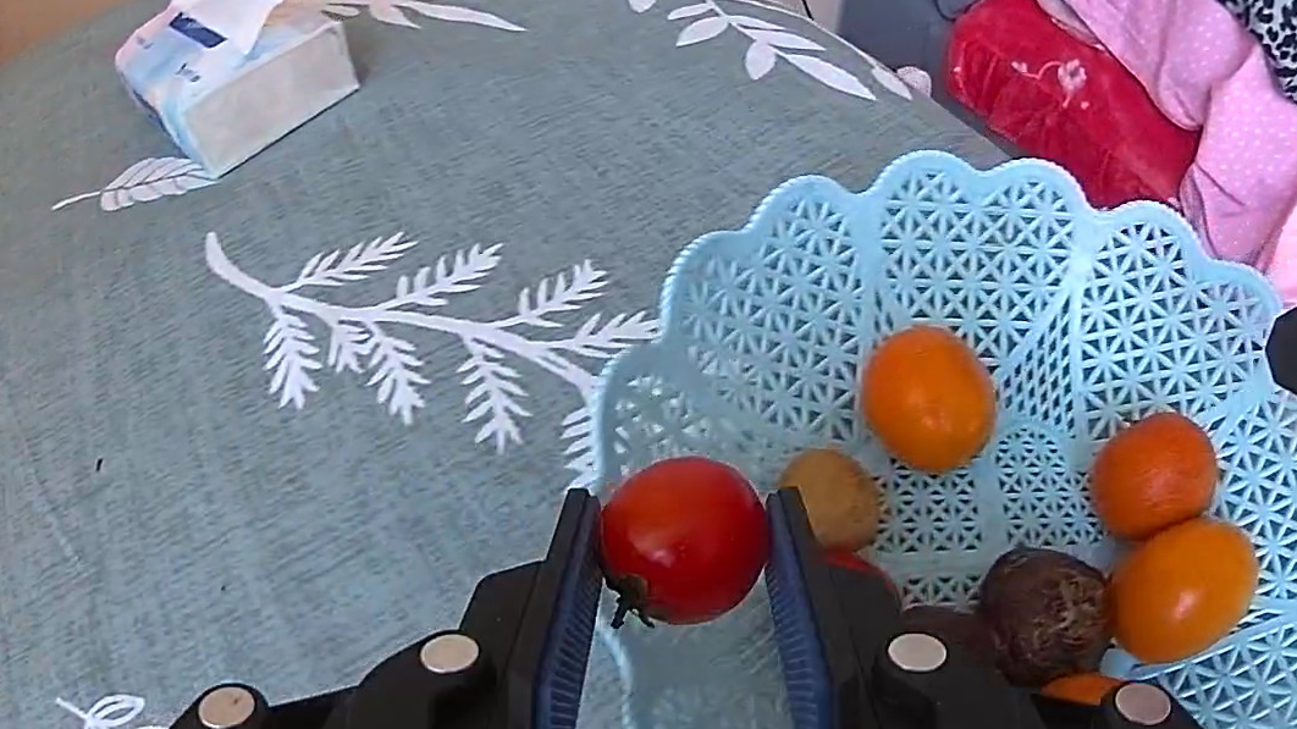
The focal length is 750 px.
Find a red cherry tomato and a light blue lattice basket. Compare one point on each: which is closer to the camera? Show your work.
Red cherry tomato: pixel (686, 535), depth ≈ 10.9 cm
Light blue lattice basket: pixel (1100, 320), depth ≈ 21.4 cm
Comparison: 10.9 < 21.4
Answer: red cherry tomato
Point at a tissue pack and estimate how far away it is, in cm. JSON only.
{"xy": [232, 66], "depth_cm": 27.8}
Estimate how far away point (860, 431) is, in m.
0.21
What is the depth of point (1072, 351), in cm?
21.7
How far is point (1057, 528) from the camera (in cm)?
19.1
